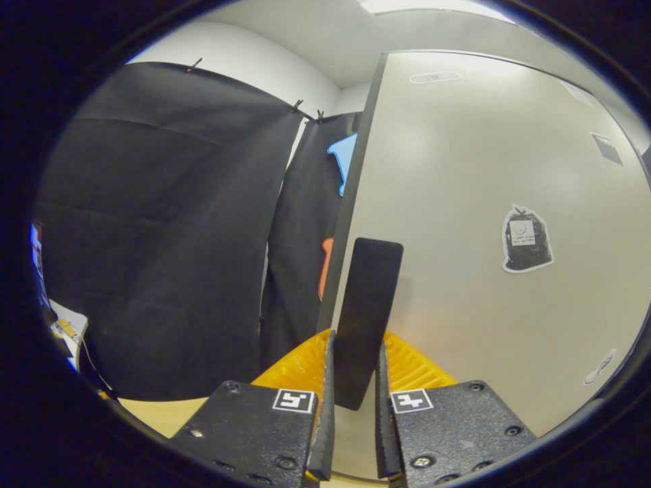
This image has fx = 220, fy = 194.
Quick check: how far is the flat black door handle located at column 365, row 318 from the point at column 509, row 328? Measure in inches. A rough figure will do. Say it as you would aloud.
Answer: Four inches
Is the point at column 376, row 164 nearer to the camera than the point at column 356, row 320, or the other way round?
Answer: The point at column 356, row 320
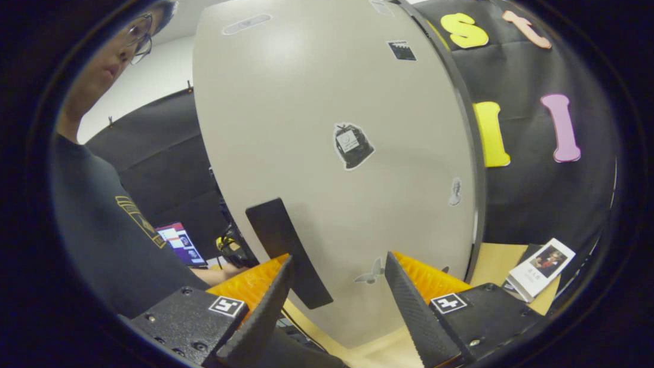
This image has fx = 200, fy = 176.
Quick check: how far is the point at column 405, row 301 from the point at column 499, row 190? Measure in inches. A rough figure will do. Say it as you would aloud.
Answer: Thirty inches
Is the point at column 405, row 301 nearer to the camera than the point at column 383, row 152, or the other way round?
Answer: The point at column 405, row 301
